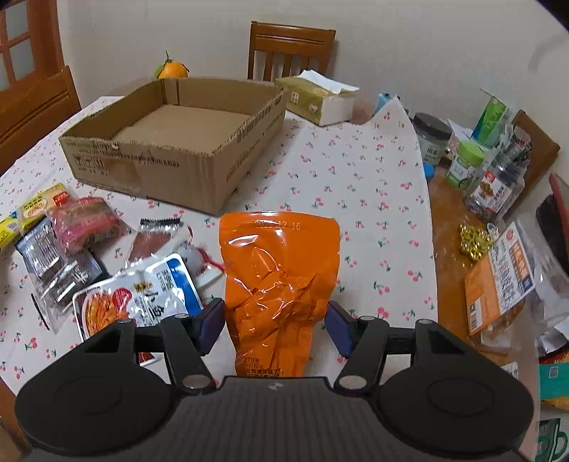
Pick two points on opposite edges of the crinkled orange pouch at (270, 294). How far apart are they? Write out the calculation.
Physical size ≈ 5.5 cm
Opposite edges: (225, 294), (331, 294)
Size in the image = 331 − 225 = 106 px
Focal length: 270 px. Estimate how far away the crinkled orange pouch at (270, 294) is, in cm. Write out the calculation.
Distance from the camera = focal length × physical size / size in the image = 270 × 5.5 / 106 = 14.0 cm
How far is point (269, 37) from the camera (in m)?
0.929
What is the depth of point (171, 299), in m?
0.193
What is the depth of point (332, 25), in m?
0.865
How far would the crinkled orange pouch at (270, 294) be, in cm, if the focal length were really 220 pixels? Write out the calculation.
Distance from the camera = focal length × physical size / size in the image = 220 × 5.5 / 106 = 11.4 cm
